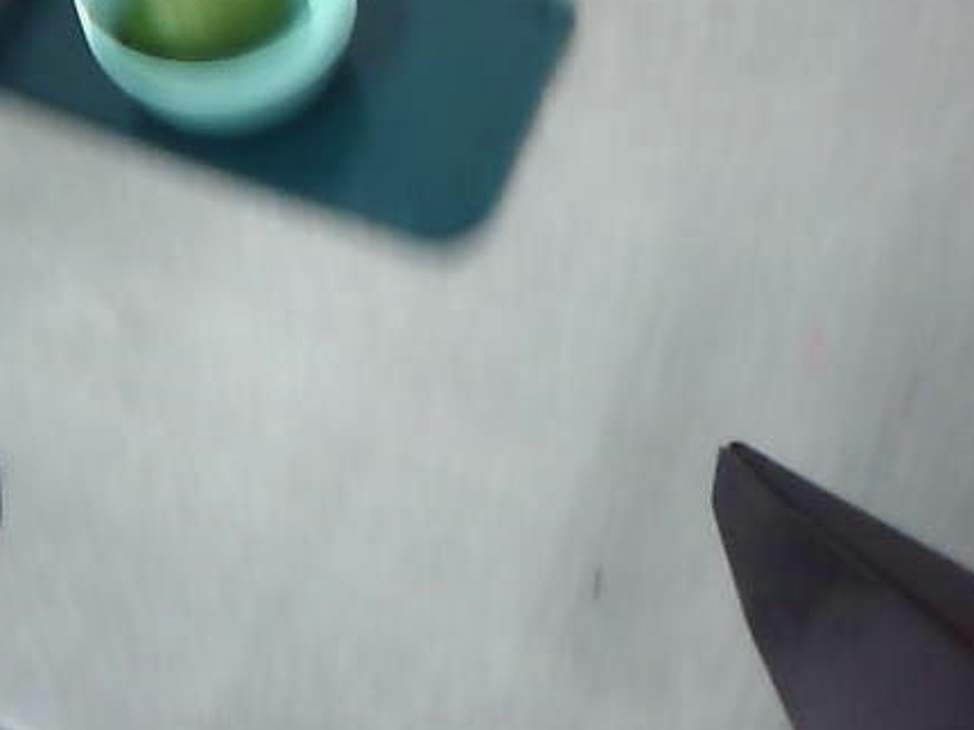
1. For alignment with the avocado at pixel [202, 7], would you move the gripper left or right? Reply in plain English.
Compared with the jaws, the avocado at pixel [202, 7] is off to the left.
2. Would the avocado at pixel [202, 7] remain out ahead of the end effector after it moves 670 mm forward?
Nope.
